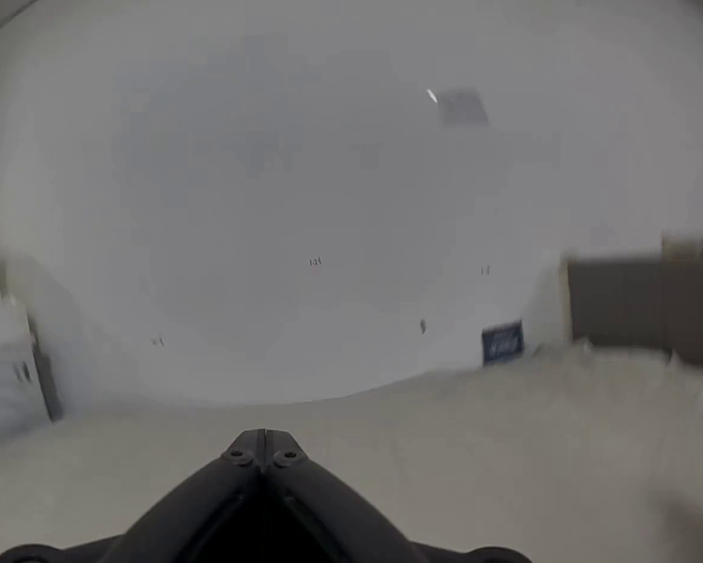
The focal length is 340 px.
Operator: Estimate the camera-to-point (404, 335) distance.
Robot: 1173mm
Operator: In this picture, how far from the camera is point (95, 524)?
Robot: 391mm
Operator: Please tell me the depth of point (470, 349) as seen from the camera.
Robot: 1189mm
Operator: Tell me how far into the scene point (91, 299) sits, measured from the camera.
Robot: 1089mm
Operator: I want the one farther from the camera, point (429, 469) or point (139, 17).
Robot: Point (139, 17)
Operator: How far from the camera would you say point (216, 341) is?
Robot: 1125mm
